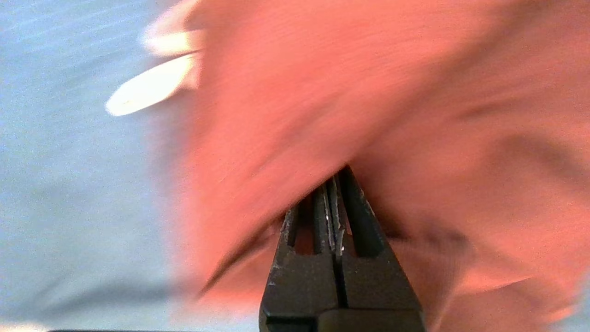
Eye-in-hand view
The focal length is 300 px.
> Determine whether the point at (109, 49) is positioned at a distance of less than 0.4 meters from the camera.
yes
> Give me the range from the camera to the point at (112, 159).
The depth is 18.2 centimeters.
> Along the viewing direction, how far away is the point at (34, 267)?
Somewhere near 20.8 centimeters.
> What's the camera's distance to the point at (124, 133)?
The depth is 17.8 centimeters.
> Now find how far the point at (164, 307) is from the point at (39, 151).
They're about 13.0 centimeters apart.
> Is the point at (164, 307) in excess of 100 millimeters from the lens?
yes
